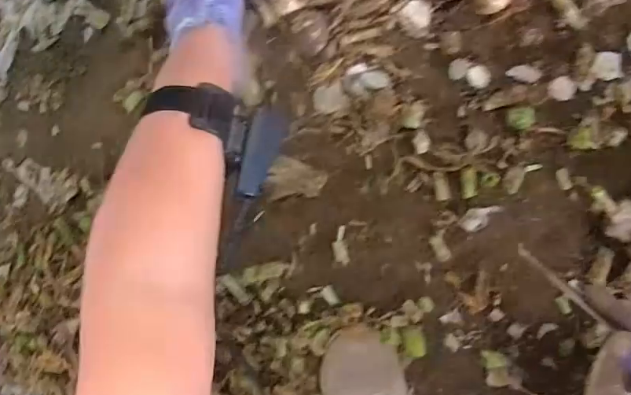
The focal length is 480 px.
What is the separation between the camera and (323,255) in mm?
512

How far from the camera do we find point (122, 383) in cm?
19.1

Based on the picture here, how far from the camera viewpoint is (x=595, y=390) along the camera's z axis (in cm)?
42.7

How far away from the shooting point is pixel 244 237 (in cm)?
54.0

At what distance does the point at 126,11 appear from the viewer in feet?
1.757

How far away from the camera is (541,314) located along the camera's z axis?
17.86 inches

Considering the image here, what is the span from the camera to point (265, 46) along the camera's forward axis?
0.496 meters

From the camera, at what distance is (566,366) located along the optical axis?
45.5 cm
